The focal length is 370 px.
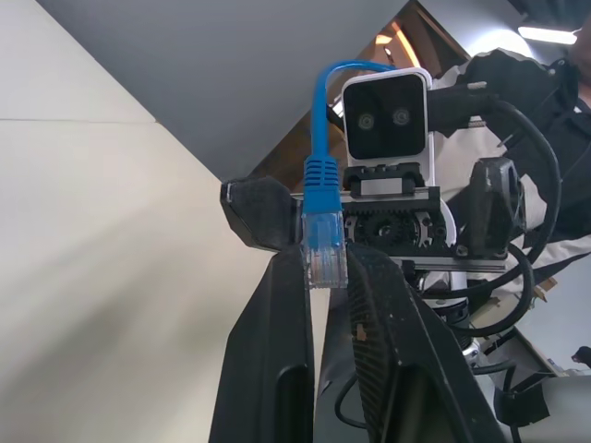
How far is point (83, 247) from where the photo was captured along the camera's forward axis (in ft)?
0.943

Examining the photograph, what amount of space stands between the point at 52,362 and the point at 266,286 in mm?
205

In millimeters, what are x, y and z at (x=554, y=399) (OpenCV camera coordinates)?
(210, 144, 292)

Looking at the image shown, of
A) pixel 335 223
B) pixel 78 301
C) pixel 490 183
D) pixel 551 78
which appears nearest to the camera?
pixel 335 223

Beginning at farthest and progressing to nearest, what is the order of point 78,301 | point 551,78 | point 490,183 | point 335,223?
point 551,78 → point 78,301 → point 490,183 → point 335,223

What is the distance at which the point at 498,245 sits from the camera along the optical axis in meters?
0.149

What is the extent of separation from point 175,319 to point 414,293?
0.276m

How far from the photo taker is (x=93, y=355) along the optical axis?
0.232m

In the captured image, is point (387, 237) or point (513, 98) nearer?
point (387, 237)

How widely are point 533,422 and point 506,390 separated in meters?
0.030

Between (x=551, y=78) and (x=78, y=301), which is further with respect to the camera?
(x=551, y=78)

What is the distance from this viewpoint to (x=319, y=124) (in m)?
0.128

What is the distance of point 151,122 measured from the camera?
1.834ft

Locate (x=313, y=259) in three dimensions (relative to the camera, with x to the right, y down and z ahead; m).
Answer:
(0.005, 0.010, 0.098)

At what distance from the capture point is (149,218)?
0.376 meters

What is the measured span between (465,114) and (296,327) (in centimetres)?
16.7

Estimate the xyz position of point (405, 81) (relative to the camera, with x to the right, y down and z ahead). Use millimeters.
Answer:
(53, -68, 175)

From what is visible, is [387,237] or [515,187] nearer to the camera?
[515,187]

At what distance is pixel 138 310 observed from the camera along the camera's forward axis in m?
0.286

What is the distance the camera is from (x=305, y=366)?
60 millimetres

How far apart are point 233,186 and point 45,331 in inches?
6.85

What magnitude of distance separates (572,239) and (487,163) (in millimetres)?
884

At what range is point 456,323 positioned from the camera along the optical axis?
28.0cm
